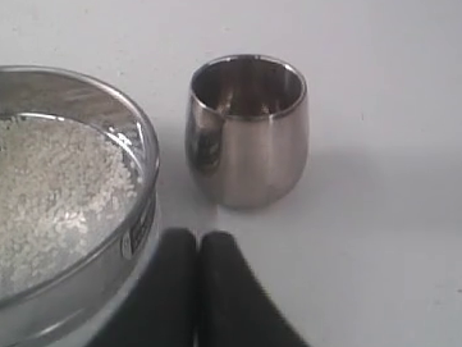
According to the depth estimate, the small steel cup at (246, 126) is 34.1 centimeters from the camera.
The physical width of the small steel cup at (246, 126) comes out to 7.1 centimeters.
